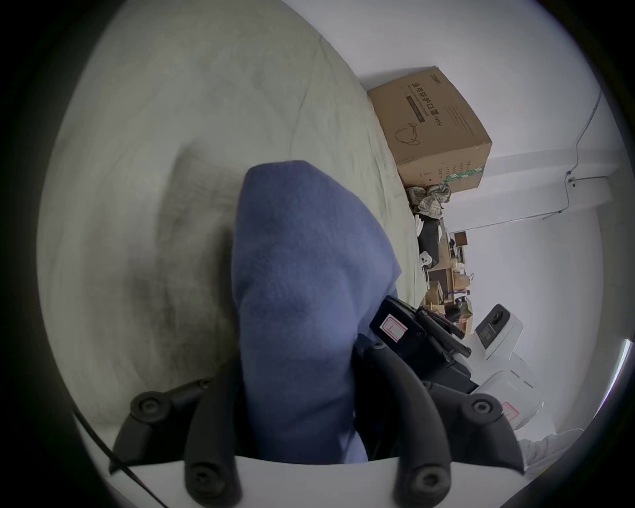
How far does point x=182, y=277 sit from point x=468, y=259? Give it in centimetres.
307.0cm
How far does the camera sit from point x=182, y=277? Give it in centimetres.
6.3cm
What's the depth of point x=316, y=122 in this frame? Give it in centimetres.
17.4cm
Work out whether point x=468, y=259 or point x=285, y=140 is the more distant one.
Point x=468, y=259
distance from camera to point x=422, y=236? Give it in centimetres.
86.1cm
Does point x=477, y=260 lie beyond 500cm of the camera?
No
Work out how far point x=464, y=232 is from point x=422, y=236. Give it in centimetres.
214.4cm
